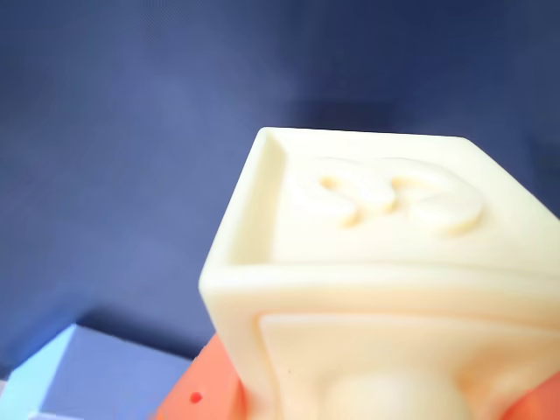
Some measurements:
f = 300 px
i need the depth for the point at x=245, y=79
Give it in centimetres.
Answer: approximately 13.5 centimetres
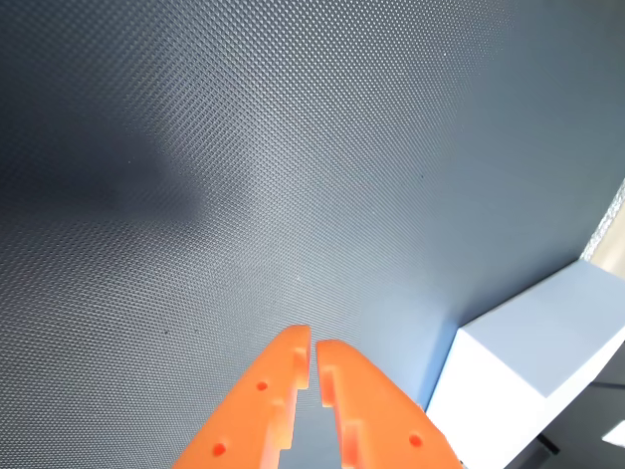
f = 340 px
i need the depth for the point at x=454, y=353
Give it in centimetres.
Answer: approximately 44.3 centimetres
